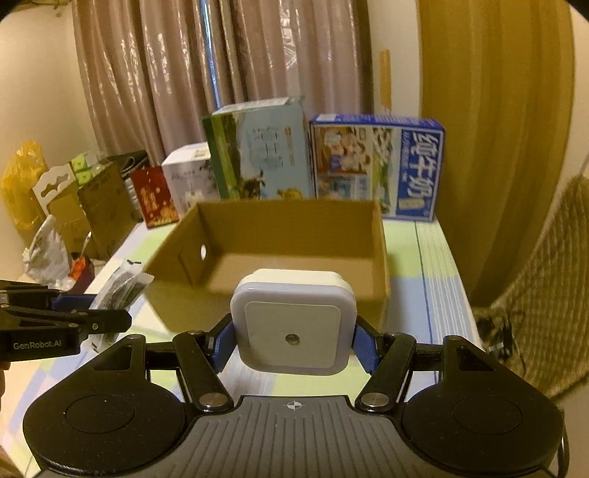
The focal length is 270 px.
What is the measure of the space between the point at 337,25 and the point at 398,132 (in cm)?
102.2

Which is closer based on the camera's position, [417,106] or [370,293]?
[370,293]

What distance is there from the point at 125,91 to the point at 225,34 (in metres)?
0.764

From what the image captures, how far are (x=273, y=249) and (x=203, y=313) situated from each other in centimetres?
22.3

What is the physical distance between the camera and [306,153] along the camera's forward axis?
1.735 feet

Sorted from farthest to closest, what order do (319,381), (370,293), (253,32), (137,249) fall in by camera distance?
(253,32), (137,249), (370,293), (319,381)

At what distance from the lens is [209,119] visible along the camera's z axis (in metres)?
0.491

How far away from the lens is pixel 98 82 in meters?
1.266

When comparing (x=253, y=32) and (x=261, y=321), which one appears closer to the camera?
(x=261, y=321)

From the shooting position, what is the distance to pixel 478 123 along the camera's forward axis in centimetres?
50.5

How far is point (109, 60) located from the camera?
114.1cm

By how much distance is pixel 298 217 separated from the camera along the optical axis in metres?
0.482

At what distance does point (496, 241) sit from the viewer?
703 mm

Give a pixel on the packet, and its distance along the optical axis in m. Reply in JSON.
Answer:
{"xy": [120, 289], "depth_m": 0.194}

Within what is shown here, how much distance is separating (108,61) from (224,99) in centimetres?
94.1

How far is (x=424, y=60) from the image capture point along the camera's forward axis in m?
0.449

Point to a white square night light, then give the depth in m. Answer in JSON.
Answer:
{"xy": [293, 324], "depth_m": 0.119}

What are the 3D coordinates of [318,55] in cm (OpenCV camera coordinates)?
(12.5, -101.4, 113.3)

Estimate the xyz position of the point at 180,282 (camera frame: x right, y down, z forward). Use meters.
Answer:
(-0.198, 0.050, 0.454)
